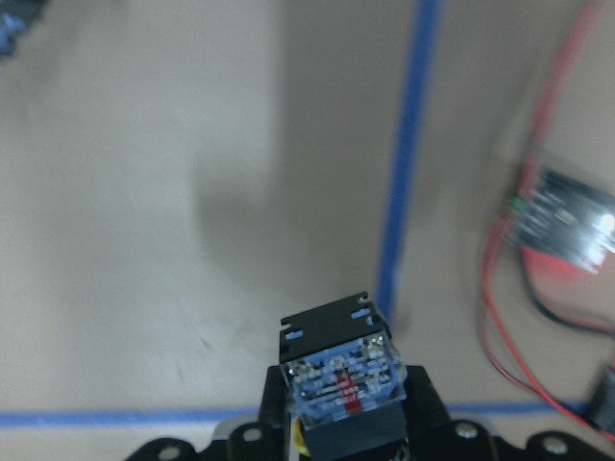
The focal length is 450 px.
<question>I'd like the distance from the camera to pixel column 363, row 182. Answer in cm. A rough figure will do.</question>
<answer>Roughly 20 cm from the viewpoint.</answer>
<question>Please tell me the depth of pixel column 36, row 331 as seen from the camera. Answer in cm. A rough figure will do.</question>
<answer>I'd say 21 cm.</answer>
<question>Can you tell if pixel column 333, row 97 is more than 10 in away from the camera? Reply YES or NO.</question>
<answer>NO</answer>
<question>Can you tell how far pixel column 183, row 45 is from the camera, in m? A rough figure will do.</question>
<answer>It's about 0.18 m away.</answer>
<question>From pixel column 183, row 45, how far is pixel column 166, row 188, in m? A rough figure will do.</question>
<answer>Roughly 0.06 m.</answer>
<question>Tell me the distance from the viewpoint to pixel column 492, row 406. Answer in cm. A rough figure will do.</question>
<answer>About 25 cm from the camera.</answer>
